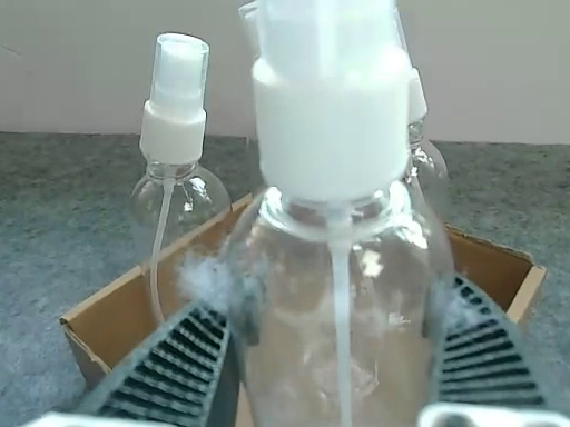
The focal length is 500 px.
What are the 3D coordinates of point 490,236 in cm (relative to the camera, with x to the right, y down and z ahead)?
(12.5, 1.4, 30.5)

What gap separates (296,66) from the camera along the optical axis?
0.064 metres

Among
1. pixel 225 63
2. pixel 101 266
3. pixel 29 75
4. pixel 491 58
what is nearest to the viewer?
pixel 101 266

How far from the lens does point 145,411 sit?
3.17 inches

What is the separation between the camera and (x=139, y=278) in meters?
0.231

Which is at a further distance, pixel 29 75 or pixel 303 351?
pixel 29 75

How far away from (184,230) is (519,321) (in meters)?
0.137

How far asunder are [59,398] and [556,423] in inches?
8.59

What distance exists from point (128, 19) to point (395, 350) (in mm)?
394

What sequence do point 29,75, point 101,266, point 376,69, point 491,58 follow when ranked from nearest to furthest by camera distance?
point 376,69 < point 101,266 < point 491,58 < point 29,75

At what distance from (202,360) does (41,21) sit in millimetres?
424

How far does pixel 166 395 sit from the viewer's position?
8.5cm

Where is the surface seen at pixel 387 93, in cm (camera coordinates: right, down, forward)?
(1.4, -1.6, 6.7)

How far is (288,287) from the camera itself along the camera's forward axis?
0.264 feet

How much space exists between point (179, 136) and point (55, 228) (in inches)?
8.18

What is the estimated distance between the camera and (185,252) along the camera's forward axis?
0.665ft

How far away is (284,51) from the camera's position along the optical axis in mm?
64

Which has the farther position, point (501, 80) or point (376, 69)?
point (501, 80)

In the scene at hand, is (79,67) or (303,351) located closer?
(303,351)

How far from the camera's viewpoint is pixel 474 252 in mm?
241

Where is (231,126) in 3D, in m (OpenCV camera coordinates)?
(-0.048, -0.077, 0.441)

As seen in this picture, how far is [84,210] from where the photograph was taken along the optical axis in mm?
358

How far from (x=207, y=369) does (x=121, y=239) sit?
0.840 feet
